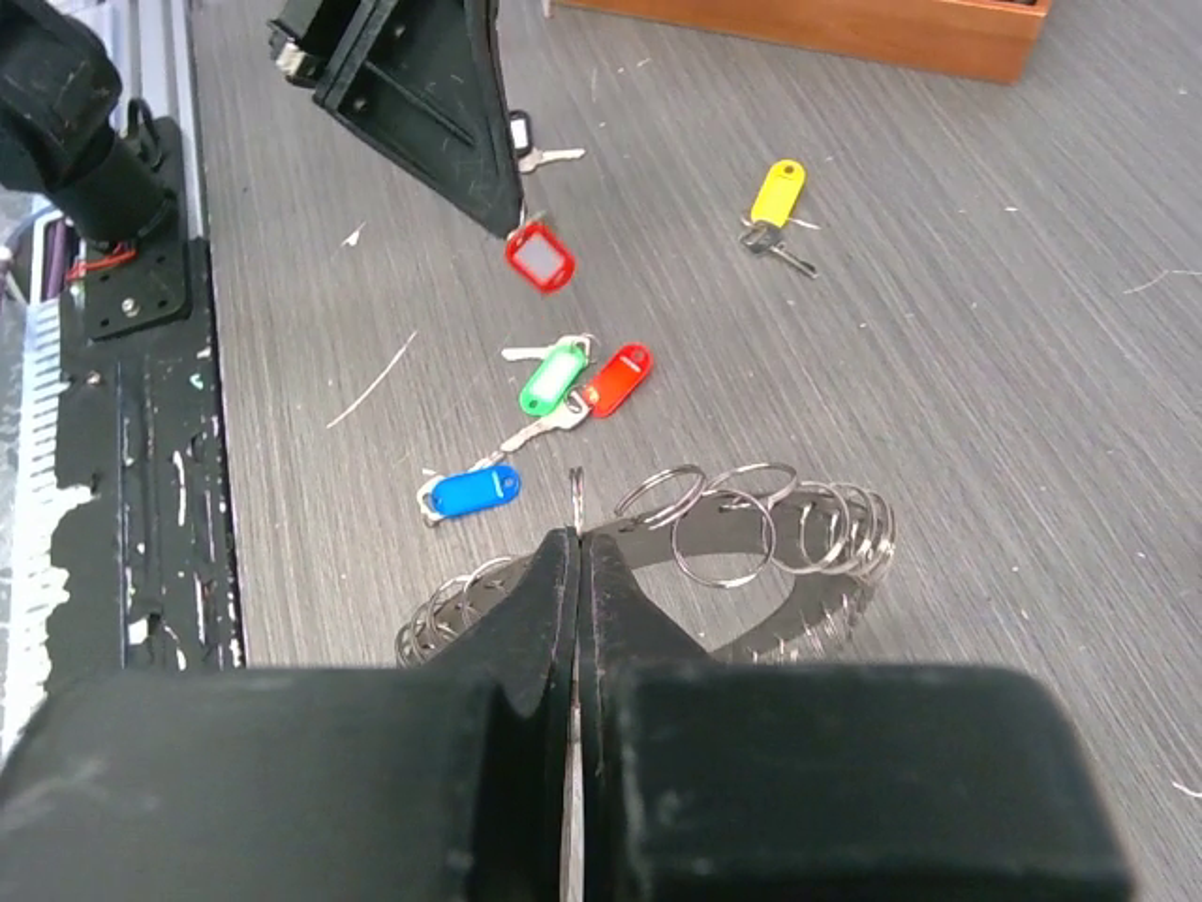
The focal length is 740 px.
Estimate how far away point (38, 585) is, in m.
0.41
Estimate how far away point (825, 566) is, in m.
0.36
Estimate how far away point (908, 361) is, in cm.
40.4
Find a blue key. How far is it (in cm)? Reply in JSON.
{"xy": [468, 495], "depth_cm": 39.6}
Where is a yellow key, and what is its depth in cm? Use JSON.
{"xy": [776, 192], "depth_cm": 45.5}
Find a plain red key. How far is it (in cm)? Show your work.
Position in the image: (615, 378)
Endpoints: (589, 409), (647, 347)
Size in pixels = √((647 − 589)² + (409 − 347)²) = 85 px
Actual size ≈ 4.8 cm
Depth = focal length × actual size ÷ size in pixels = 740 × 4.8 ÷ 85 = 41.8 cm
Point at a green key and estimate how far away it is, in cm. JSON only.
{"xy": [549, 382], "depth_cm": 42.1}
